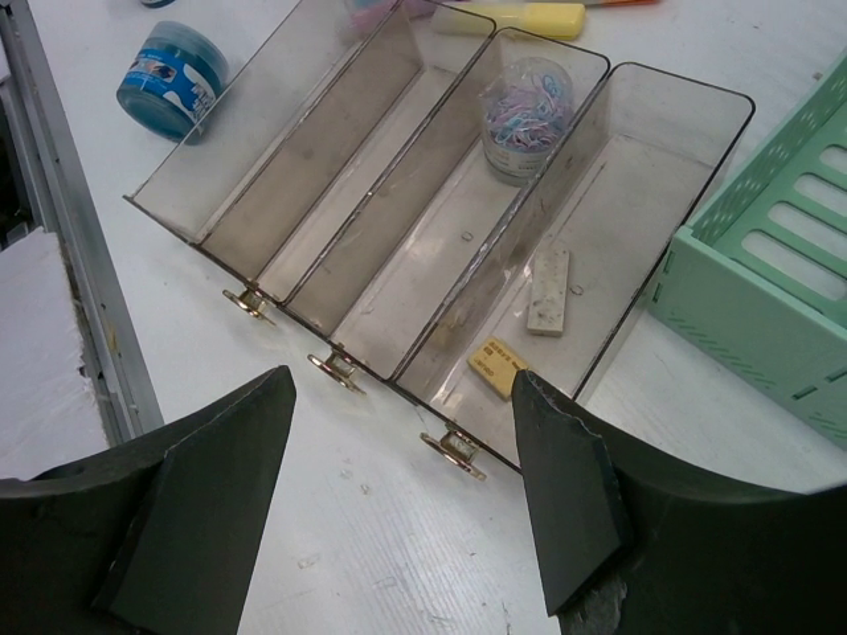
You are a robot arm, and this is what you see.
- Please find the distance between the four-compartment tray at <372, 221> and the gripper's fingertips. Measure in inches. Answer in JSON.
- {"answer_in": 7.3}
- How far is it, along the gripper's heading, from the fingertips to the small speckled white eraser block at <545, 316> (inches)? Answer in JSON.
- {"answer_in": 4.4}
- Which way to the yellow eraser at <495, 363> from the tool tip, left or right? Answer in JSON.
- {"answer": "right"}
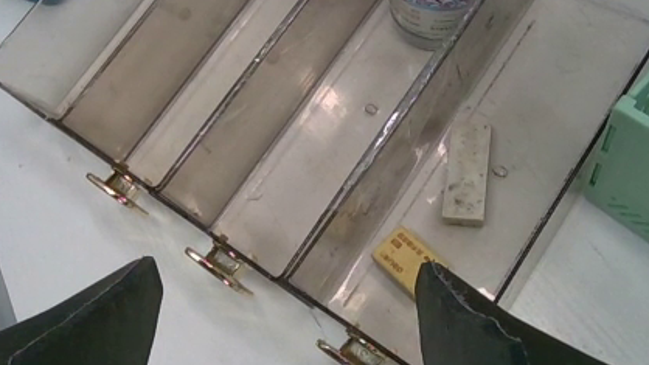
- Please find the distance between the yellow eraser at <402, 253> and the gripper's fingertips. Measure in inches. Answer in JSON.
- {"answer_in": 6.1}
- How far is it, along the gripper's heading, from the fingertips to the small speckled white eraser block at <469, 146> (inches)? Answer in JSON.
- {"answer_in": 5.4}
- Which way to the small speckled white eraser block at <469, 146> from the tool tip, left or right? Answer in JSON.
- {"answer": "right"}
